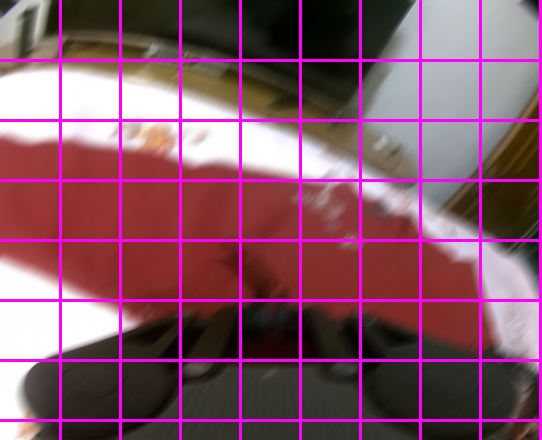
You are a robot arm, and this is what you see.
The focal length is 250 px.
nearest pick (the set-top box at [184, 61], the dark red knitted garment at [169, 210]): The dark red knitted garment
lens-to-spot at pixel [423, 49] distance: 72.1cm
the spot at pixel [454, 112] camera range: 91.6cm
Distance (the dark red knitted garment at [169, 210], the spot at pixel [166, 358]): 12.4cm
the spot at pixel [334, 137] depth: 70.1cm
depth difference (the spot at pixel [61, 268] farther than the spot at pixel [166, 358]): 4.5cm
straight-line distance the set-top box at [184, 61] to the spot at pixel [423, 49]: 97.0cm
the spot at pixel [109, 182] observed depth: 16.0cm
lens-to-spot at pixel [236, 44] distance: 58.7cm
